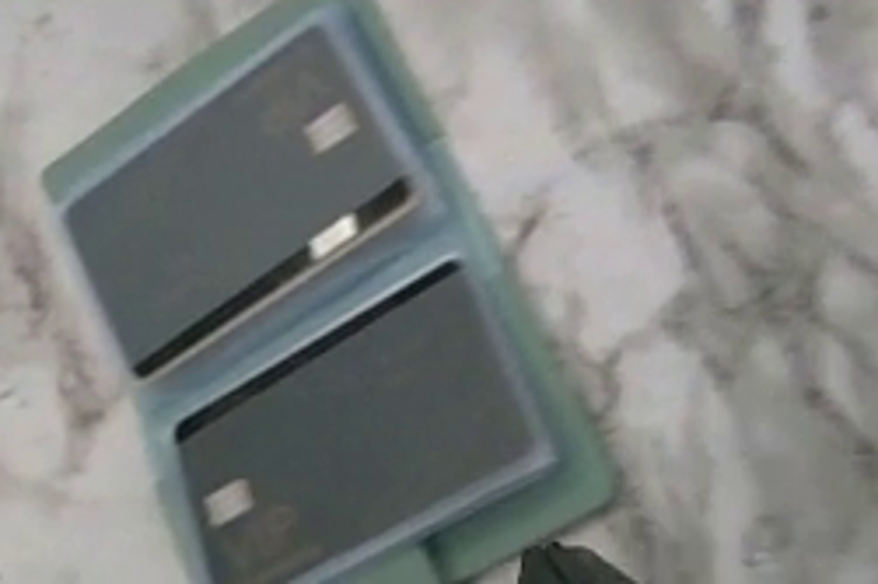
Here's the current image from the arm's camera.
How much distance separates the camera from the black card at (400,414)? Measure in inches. 12.3 in
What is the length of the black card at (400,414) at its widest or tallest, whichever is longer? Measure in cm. 8.4 cm
